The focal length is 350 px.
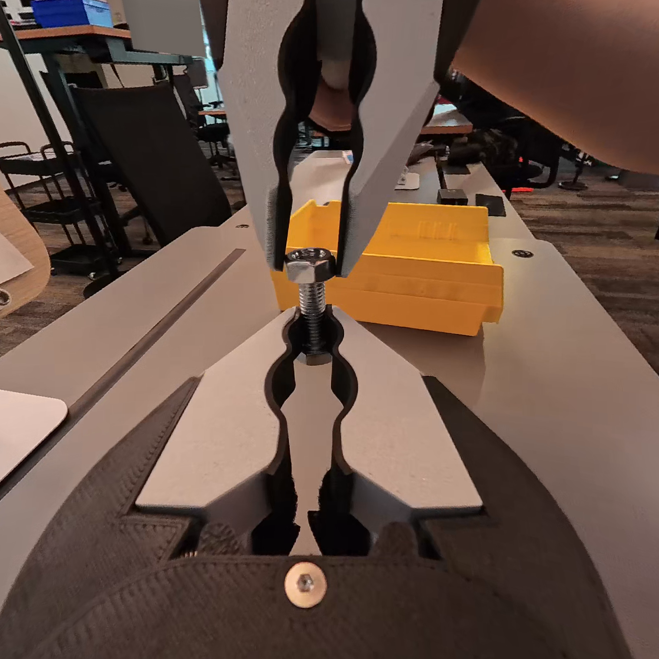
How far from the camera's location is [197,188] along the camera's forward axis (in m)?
1.084

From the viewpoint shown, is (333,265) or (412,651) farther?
(333,265)

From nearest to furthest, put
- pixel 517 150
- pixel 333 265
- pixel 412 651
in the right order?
pixel 412 651 < pixel 333 265 < pixel 517 150

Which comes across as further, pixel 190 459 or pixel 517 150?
pixel 517 150

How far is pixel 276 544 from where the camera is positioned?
0.790ft

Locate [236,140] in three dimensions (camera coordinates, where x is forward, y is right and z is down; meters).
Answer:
(0.114, -0.030, -0.060)

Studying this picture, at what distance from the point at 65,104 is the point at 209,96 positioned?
11.561ft

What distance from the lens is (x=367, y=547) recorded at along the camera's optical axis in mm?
240

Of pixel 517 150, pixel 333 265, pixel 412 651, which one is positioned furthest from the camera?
pixel 517 150

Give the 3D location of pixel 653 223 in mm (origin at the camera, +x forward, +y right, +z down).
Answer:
(2760, 2418, -786)

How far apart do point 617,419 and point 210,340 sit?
1.453 feet

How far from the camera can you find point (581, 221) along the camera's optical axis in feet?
9.278

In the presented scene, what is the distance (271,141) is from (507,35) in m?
0.184

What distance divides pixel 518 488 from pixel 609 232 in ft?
10.776

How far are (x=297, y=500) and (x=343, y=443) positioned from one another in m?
0.223

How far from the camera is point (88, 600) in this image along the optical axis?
0.049m

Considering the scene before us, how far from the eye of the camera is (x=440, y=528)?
60mm

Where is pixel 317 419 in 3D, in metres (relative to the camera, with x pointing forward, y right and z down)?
(0.335, -0.013, 0.089)

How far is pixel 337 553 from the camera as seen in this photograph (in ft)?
0.776

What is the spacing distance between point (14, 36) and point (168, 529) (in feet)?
6.829

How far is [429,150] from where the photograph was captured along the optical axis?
1.596m

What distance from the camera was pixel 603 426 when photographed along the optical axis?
0.328 metres
